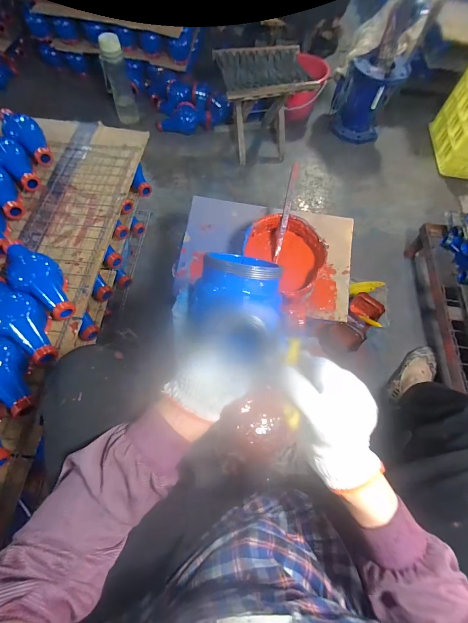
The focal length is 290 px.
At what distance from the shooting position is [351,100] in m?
1.10

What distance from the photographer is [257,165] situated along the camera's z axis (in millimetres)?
1116

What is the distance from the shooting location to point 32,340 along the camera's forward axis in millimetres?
542

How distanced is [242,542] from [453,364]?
67.8 cm

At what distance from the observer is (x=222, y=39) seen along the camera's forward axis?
4.730 feet

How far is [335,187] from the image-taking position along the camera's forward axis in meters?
1.08

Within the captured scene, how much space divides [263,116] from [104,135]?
0.61 meters

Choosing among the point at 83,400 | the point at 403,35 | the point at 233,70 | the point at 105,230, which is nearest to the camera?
the point at 83,400

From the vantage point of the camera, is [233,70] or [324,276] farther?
[233,70]

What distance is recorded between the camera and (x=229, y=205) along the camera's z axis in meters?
0.67

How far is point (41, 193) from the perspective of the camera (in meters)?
0.75

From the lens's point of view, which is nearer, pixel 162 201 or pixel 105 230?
pixel 105 230

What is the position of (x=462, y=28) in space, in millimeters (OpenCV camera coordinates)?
(802, -994, 1026)

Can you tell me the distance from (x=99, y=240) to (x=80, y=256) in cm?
5.8

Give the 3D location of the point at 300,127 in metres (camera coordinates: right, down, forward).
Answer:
(0.292, -0.812, 1.292)

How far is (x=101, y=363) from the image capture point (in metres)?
0.34

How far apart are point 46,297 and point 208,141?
2.956 ft

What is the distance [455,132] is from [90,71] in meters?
1.46

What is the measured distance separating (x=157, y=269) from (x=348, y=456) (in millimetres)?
786

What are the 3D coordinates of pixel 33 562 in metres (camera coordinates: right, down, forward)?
(-0.165, 0.207, 0.241)

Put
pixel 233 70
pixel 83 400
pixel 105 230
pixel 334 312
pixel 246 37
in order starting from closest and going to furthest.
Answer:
pixel 83 400
pixel 334 312
pixel 105 230
pixel 233 70
pixel 246 37

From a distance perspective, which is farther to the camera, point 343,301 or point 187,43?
point 187,43

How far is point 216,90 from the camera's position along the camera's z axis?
1138 millimetres
